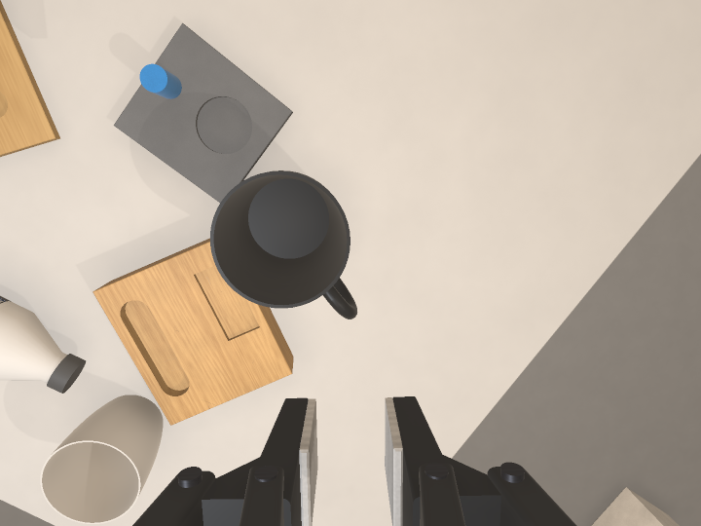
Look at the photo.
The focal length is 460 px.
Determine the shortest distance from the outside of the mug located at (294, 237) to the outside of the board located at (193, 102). ~1 centimeter
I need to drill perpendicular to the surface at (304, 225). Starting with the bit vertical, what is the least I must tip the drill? ~0 degrees
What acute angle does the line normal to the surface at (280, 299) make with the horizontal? ~1 degree
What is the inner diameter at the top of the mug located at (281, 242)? ~8 centimeters
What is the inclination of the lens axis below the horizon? ~76 degrees
